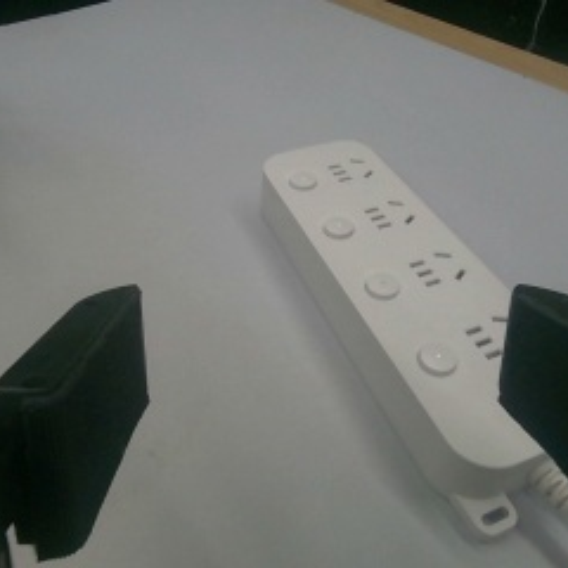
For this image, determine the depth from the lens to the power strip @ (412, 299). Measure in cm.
That's 21.8 cm.

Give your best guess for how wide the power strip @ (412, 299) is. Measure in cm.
I'd say 7.3 cm.

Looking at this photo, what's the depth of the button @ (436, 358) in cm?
19.5 cm.

